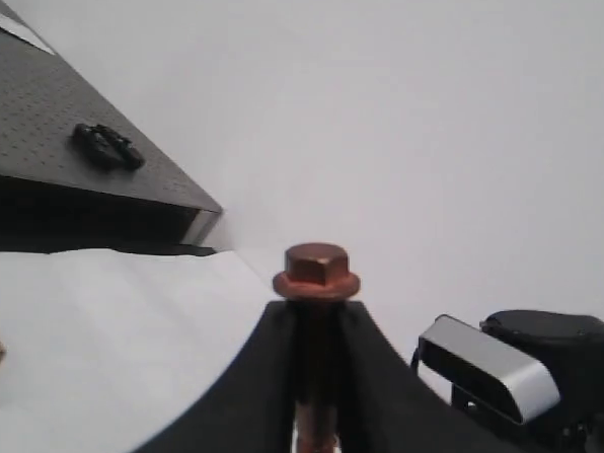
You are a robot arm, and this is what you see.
I'd like the distance from the camera to the copper bolt seen at column 316, row 273. Roughly is fine.
Answer: Approx. 4 in.
I'd like the distance from the camera to the spot at column 515, row 98. Roughly is fine.
Answer: Approx. 28 in.
I'd like the distance from the camera to the spot at column 366, row 234. Roughly is fine.
Answer: Approx. 31 in.
